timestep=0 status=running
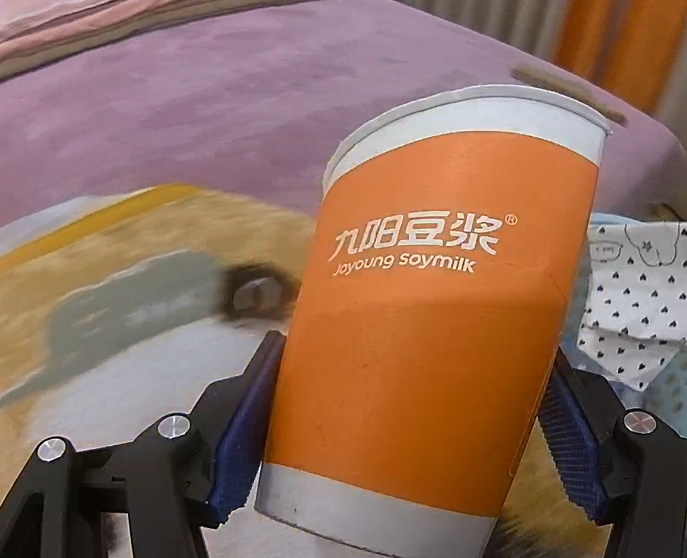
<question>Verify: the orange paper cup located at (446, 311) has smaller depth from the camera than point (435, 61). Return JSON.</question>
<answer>{"result": true}</answer>
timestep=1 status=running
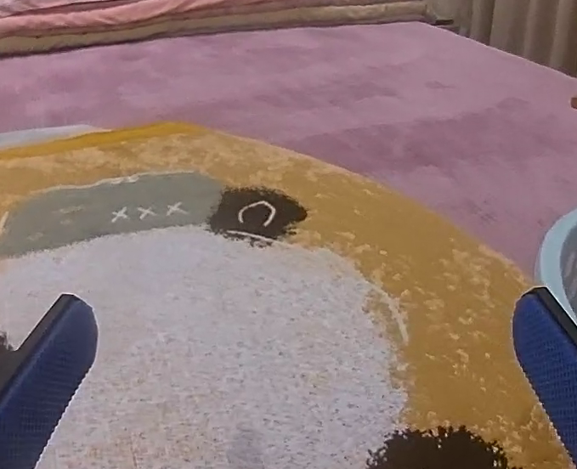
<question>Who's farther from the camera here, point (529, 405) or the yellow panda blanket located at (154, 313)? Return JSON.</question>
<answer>{"result": "yellow panda blanket located at (154, 313)"}</answer>
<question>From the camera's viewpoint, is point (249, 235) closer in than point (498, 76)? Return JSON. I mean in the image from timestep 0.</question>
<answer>{"result": true}</answer>
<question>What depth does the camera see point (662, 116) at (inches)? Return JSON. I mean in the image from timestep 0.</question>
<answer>{"result_in": 54.3}</answer>
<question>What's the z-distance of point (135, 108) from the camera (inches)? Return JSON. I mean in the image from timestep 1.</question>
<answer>{"result_in": 38.5}</answer>
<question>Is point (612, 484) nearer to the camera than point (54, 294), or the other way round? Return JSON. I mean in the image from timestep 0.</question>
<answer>{"result": "point (612, 484)"}</answer>
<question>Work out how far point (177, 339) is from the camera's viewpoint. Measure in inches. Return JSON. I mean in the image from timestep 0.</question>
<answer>{"result_in": 9.9}</answer>
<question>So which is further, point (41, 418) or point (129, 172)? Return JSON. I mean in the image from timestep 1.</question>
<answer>{"result": "point (129, 172)"}</answer>
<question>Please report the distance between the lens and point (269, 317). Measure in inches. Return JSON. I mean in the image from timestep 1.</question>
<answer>{"result_in": 9.3}</answer>
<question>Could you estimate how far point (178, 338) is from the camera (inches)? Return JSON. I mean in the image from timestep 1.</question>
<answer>{"result_in": 8.8}</answer>
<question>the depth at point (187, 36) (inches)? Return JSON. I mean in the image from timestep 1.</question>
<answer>{"result_in": 59.0}</answer>
